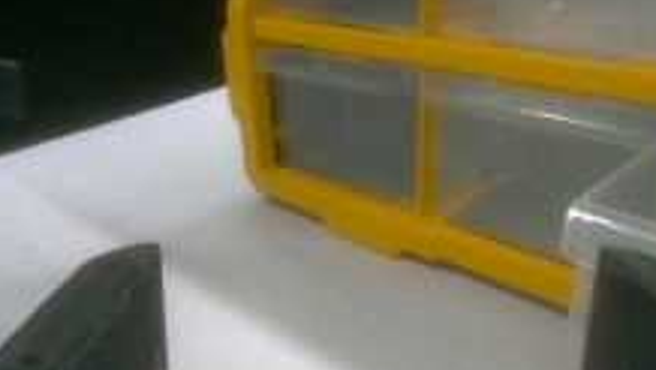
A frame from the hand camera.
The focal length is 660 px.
What depth would a depth sensor at the camera report for pixel <293, 191>? -> 40.6 centimetres
Now find how far pixel <293, 191> is from pixel <567, 248>. -> 24.0 centimetres
Along the viewing direction, how far away is pixel <452, 130>? -> 32.9 centimetres
Is pixel <555, 70> or pixel <139, 109> the nearer one? -> pixel <555, 70>
At what distance from the camera does pixel <567, 248> appear? -> 18.3 centimetres
